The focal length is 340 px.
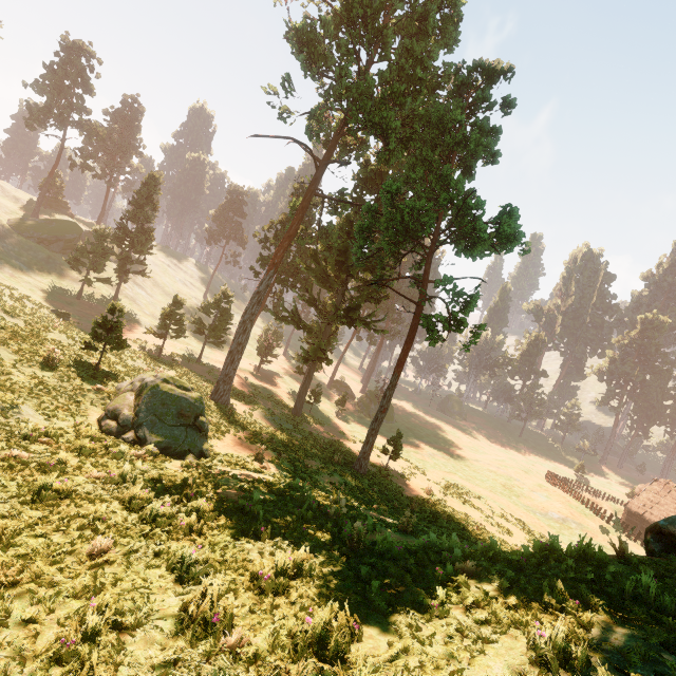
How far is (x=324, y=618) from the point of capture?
13.2 feet

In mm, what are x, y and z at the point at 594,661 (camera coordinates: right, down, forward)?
(2945, 3723, 3887)

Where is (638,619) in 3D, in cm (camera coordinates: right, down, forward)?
(400, 375, 450)

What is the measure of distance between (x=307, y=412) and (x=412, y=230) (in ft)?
80.1

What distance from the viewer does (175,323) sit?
32.8 metres

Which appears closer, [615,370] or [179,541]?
[179,541]

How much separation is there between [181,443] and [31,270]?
38815 mm

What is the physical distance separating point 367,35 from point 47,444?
91.9ft

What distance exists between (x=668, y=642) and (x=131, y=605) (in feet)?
21.8

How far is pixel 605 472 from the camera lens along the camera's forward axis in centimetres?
7381

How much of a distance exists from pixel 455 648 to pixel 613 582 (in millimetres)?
3324

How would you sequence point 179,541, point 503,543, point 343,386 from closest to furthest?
point 179,541 < point 503,543 < point 343,386

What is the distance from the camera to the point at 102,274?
47031 millimetres

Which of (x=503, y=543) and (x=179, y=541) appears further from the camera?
(x=503, y=543)

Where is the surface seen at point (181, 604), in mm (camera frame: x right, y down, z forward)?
(-2005, 3409, 4320)

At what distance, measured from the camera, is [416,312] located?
23672mm

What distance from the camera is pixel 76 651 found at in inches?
136

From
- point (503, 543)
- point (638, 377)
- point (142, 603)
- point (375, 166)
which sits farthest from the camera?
point (638, 377)

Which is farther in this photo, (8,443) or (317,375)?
(317,375)

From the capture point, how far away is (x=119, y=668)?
3457mm

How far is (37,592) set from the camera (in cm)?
420

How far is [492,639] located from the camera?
427 cm

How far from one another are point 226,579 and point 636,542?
1926 inches
